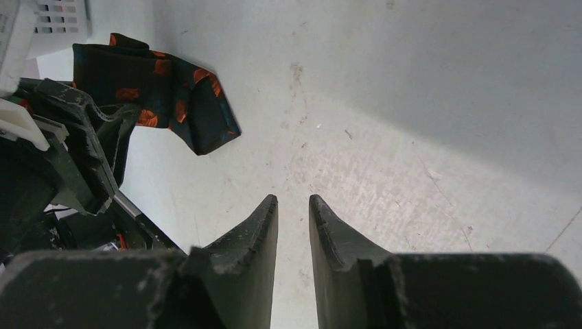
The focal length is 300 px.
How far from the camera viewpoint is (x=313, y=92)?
0.200 m

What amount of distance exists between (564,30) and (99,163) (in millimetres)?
247

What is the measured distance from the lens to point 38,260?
0.035 m

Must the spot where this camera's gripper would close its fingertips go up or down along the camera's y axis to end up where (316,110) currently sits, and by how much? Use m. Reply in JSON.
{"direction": "up", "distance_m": 0.055}

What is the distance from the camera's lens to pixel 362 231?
210 millimetres

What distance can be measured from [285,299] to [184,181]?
16.3cm

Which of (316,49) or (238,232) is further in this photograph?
(316,49)

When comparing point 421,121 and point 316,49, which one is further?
point 316,49

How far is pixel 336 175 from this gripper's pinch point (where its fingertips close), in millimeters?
67

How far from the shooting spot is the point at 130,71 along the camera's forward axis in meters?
0.224

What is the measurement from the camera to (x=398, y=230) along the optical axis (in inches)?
7.60

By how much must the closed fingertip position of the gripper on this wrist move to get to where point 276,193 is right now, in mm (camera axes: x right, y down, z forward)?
(-14, 6, 99)

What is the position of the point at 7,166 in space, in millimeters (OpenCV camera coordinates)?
(-137, 1, 140)

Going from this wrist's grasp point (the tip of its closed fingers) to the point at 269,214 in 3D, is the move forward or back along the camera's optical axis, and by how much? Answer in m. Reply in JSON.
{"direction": "back", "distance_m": 0.031}

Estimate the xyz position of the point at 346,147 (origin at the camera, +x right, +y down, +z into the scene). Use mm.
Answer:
(35, -11, 198)

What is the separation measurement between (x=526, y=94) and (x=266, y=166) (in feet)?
0.571

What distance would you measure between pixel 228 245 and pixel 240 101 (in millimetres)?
176

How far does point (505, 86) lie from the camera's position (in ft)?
0.455

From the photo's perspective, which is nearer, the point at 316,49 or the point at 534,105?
the point at 534,105

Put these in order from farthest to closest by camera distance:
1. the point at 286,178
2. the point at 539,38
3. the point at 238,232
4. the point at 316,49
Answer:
the point at 286,178, the point at 316,49, the point at 539,38, the point at 238,232

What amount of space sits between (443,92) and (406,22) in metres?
0.041

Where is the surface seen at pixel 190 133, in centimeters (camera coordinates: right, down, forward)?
(-9.7, -3.0, 27.9)

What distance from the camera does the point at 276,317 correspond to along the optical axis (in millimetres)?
300

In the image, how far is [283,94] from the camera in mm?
215

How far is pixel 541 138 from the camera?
137mm

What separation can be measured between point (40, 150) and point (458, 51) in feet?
0.686

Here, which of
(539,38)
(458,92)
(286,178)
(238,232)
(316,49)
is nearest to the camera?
(238,232)
